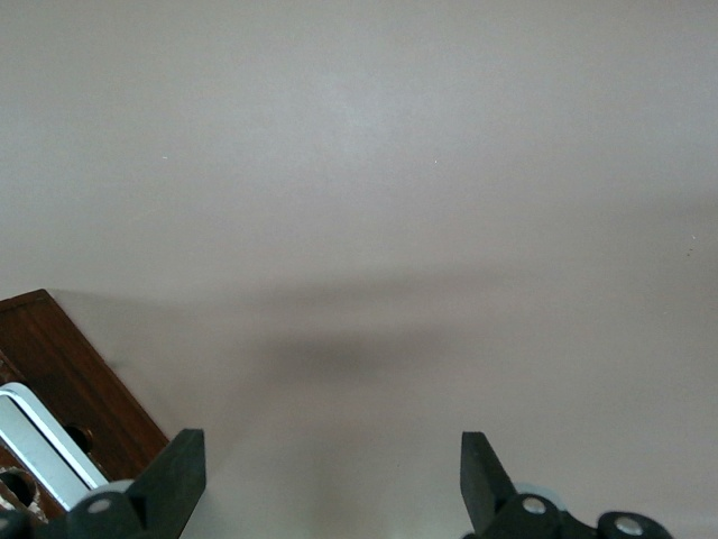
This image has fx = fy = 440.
The vector from the surface at column 681, row 234 to the surface at column 323, row 254 has a length of 18 inches.
As the crow flies, the surface at column 201, row 297 to the surface at column 509, row 199 is 16 inches.
Along the camera's viewing axis, the surface at column 509, row 199 is 21 inches out.
A string stretched from the surface at column 374, row 100 to the surface at column 508, row 99 would measure 6 inches.
The surface at column 323, row 254 sits 22 inches from the camera.
